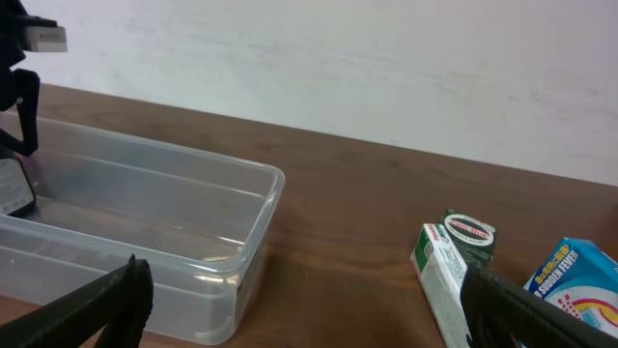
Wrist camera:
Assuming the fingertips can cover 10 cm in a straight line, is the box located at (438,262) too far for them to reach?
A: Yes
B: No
A
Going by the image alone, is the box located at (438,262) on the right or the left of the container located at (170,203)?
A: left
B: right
B
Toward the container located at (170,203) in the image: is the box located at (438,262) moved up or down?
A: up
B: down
A
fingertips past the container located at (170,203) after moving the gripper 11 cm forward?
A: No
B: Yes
A
